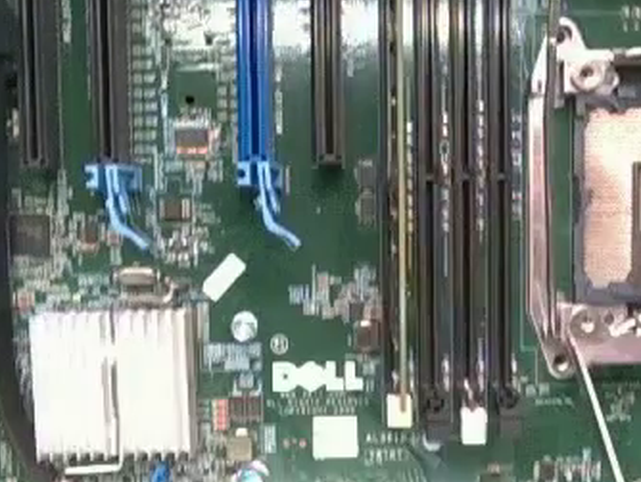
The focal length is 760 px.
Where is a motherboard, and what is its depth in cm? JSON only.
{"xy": [419, 181], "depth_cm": 21.5}
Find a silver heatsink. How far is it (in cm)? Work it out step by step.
Position in the image: (112, 371)
Opposite edges: (33, 393), (194, 387)
Span in pixels = √((194 − 33)² + (393 − 387)²) = 161 px
Actual span ≈ 4.5 cm
Depth = focal length × actual span ÷ span in pixels = 760 × 4.5 ÷ 161 = 21.2 cm
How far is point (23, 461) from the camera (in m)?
0.213
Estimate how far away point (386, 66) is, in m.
0.215
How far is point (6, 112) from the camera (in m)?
0.208
